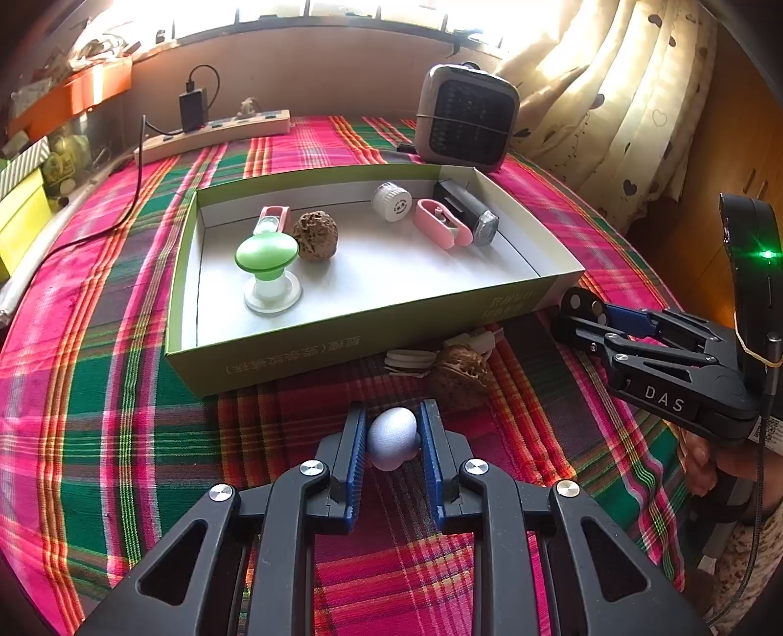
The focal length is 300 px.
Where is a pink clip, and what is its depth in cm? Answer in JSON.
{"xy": [433, 219], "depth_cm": 20.5}
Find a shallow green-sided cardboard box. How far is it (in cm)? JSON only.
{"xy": [232, 363], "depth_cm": 10.8}
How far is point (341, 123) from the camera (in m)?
0.417
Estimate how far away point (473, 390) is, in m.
0.125
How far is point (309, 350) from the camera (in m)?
0.122
